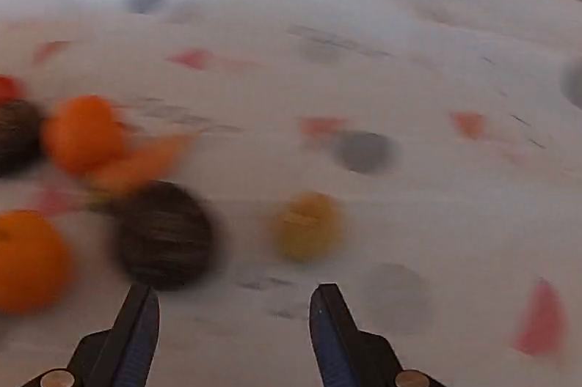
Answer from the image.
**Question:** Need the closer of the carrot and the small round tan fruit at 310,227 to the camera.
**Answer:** small round tan fruit

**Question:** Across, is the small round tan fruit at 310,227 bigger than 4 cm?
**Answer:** nope

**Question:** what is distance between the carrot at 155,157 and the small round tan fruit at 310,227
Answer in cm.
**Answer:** 7.6

